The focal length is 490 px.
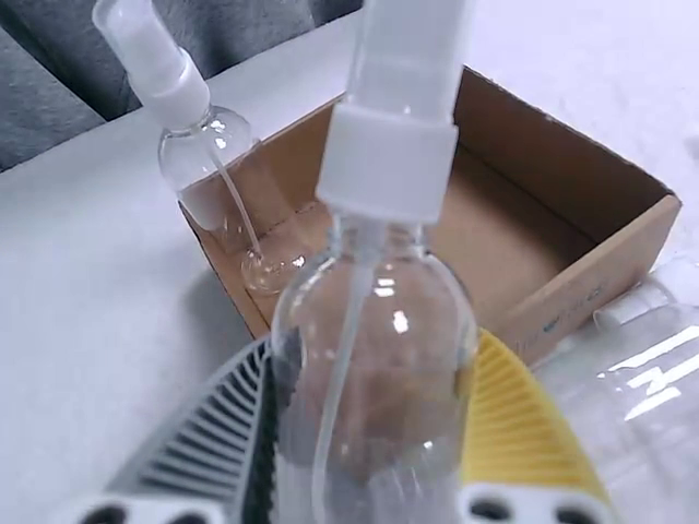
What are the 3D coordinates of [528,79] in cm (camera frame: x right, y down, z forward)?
(12.4, -13.0, 34.9)

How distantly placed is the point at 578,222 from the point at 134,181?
0.32m

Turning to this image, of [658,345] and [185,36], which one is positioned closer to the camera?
[658,345]

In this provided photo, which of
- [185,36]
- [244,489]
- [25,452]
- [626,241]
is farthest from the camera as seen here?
[185,36]

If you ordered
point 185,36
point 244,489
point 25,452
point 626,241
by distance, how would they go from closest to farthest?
point 244,489 < point 626,241 < point 25,452 < point 185,36

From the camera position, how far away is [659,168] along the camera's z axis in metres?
0.27

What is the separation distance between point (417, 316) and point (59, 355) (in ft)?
0.90

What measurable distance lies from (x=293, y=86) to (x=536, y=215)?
0.24 m

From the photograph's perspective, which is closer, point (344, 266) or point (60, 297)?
point (344, 266)

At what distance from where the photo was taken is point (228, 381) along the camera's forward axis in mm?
104

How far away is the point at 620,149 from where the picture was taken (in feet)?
0.93

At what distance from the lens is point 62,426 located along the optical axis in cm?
25.9

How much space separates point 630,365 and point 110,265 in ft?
1.01

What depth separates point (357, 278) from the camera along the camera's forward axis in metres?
0.09

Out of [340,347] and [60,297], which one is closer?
[340,347]

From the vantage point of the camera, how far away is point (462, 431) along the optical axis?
0.316ft

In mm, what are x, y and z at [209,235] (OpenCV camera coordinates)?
(-69, -14, 237)

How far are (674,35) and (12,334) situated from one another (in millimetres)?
484

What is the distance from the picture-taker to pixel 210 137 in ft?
0.61

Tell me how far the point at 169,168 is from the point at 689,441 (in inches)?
8.84

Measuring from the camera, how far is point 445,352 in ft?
0.32

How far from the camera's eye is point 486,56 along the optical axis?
0.38m

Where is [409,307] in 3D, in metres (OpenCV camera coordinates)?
(0.011, 0.008, 0.094)
